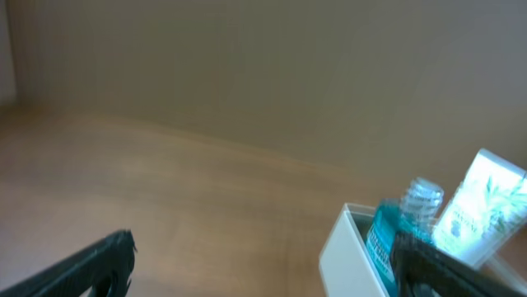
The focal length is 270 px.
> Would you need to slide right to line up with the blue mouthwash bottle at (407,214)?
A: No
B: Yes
B: Yes
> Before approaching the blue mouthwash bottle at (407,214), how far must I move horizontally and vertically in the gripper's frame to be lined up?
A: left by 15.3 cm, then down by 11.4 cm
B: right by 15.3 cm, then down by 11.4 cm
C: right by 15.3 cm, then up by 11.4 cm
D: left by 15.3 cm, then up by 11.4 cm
B: right by 15.3 cm, then down by 11.4 cm
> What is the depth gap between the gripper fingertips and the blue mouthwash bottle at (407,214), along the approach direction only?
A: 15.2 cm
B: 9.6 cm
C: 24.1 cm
A: 15.2 cm
